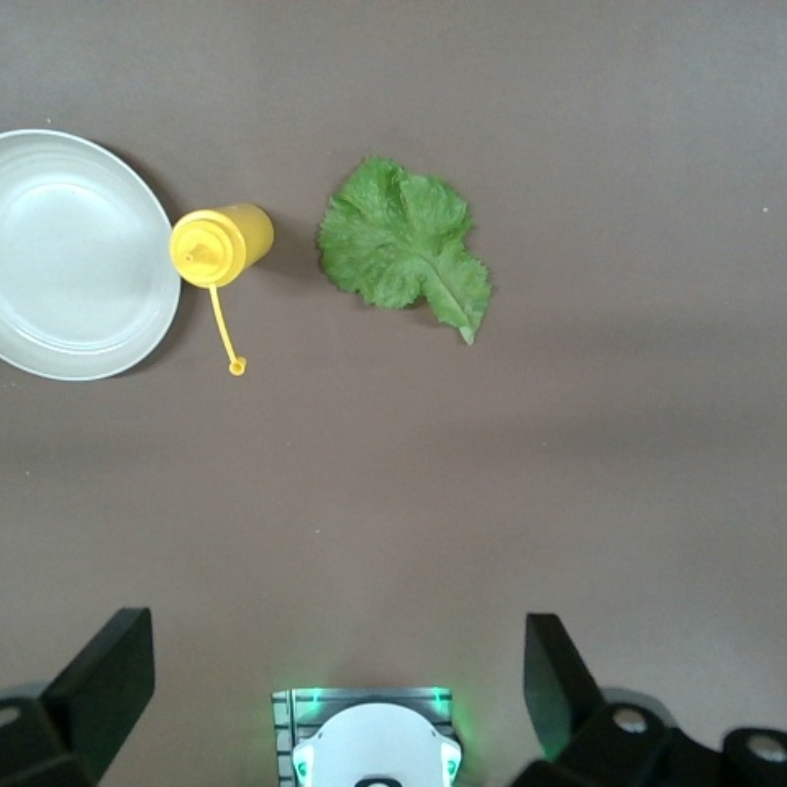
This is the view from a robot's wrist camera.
how far r the fingers from the leaf at pixel 394,225
Roughly 40.1 centimetres.
